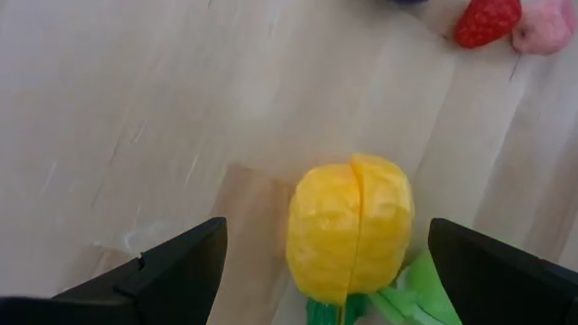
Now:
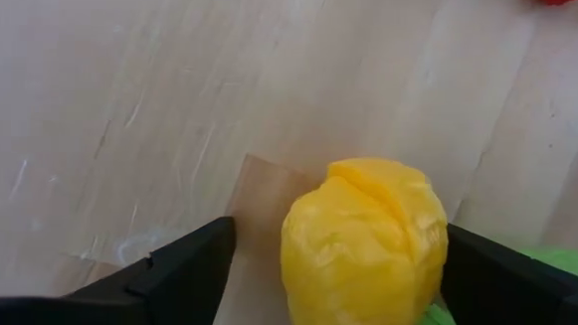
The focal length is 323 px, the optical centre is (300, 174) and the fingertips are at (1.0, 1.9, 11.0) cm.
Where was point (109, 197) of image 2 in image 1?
[119, 197]
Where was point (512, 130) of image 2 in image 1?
[446, 136]
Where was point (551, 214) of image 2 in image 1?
[481, 202]
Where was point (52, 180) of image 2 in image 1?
[72, 182]
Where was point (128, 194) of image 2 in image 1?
[134, 195]
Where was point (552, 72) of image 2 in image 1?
[472, 97]
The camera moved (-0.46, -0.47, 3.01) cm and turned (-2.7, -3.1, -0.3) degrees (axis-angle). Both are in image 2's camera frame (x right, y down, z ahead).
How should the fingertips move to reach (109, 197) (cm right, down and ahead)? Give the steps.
In image 1: (119, 197)
Lens distortion: small
With the camera's turn undone = (119, 197) rotated by (2.7, 3.1, 0.3) degrees = (142, 180)
Parallax in x = 142 - 109 = 33 px
Pixels from centre = 142 - 300 = -158 px
Depth = (focal length × move right - pixels from centre × move ahead) / parallax = (323 × (-0.46) - (-158) × 3.01) / 33 = (-148.58 - (-475.58)) / 33 = 327 / 33 = 9.9 cm
Right of the camera = (x - centre x) × depth / focal length = (109 - 300) × 9.9 / 323 = -5.9 cm
Down from the camera = (y - centre y) × depth / focal length = (197 - 174) × 9.9 / 323 = 0.7 cm
Offset = (right, down, depth) - fingertips = (-5.9, 0.7, 9.9) - (1.0, 1.9, 11.0) = (-6.9, -1.2, -1.1) cm
Between the fingers? no
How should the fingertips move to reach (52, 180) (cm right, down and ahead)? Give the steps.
In image 1: (72, 182)
Lens distortion: small
With the camera's turn undone = (72, 182) rotated by (2.7, 3.1, 0.3) degrees = (97, 166)
Parallax in x = 97 - 52 = 45 px
Pixels from centre = 97 - 300 = -203 px
Depth = (focal length × move right - pixels from centre × move ahead) / parallax = (323 × (-0.46) - (-203) × 3.01) / 45 = (-148.58 - (-611.03)) / 45 = 462.45 / 45 = 10.3 cm
Right of the camera = (x - centre x) × depth / focal length = (52 - 300) × 10.3 / 323 = -7.9 cm
Down from the camera = (y - centre y) × depth / focal length = (180 - 174) × 10.3 / 323 = 0.2 cm
Offset = (right, down, depth) - fingertips = (-7.9, 0.2, 10.3) - (1.0, 1.9, 11.0) = (-8.9, -1.7, -0.7) cm
Between the fingers? no
